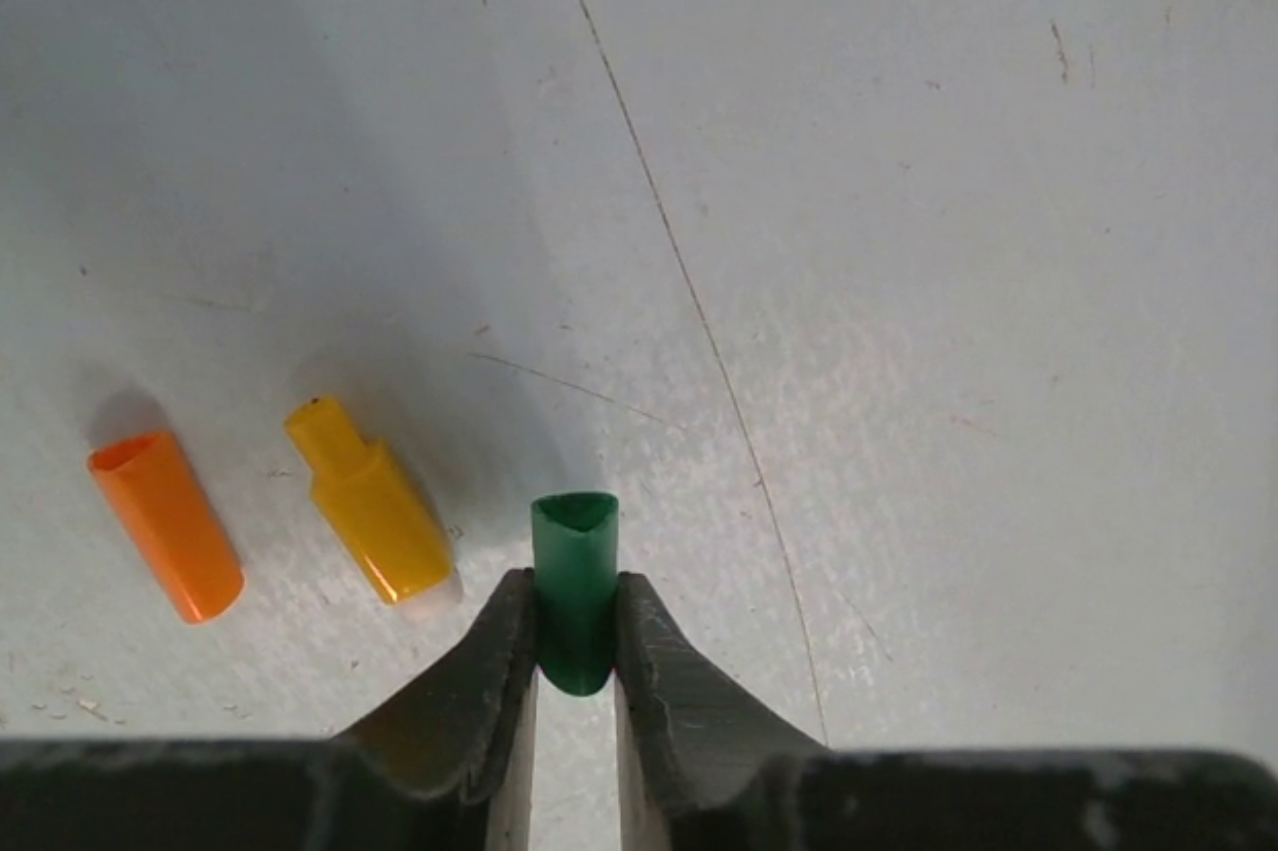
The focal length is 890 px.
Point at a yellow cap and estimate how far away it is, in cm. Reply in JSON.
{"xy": [370, 504], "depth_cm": 13.9}
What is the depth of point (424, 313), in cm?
13.7
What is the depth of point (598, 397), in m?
0.15
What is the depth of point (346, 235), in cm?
13.0
